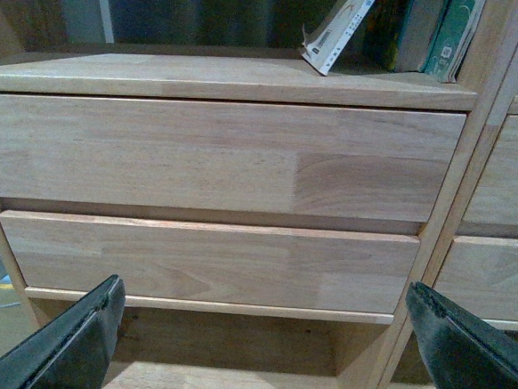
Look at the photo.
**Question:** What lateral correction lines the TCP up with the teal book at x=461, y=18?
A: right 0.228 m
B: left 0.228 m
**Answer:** A

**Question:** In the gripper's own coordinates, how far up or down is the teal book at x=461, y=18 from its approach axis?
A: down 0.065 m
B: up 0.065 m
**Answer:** B

